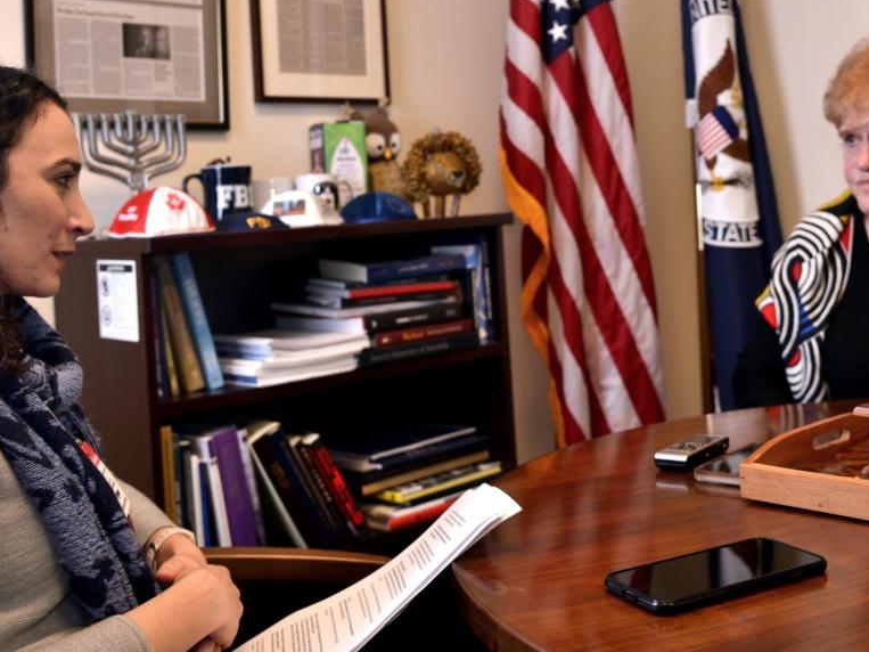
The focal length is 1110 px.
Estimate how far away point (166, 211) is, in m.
1.973
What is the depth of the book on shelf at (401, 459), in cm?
227.9
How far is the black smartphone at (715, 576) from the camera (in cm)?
98.3
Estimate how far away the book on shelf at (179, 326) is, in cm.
197.0
